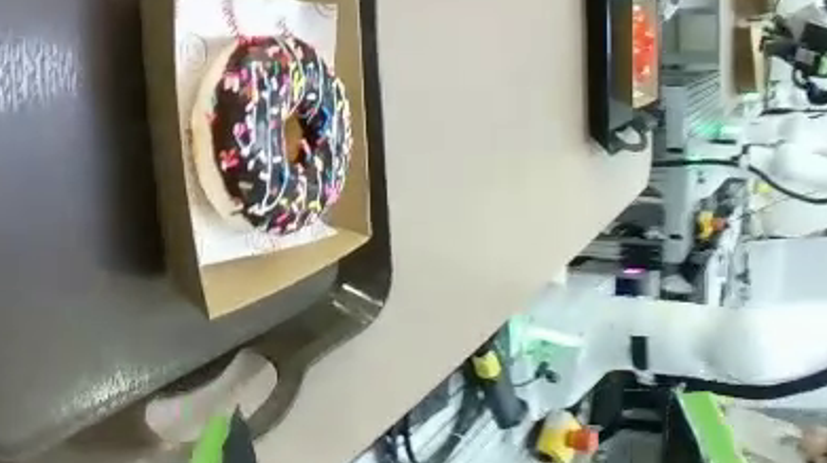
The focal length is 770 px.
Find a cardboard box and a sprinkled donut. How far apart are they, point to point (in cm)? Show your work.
Cardboard box: pixel (223, 290), depth ≈ 31.8 cm
Sprinkled donut: pixel (269, 81), depth ≈ 33.2 cm
Offset across the image ≈ 9.4 cm
Depth offset = 33.2 - 31.8 = 1.4 cm
Distance = sqrt(offset across the image^2 + depth offset^2) = sqrt(9.4^2 + 1.4^2) = 9.5 cm
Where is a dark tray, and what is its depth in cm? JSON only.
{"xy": [616, 123], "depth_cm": 98.6}
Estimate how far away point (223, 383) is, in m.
0.356
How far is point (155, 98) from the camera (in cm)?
29.9
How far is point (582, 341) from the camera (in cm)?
110.5
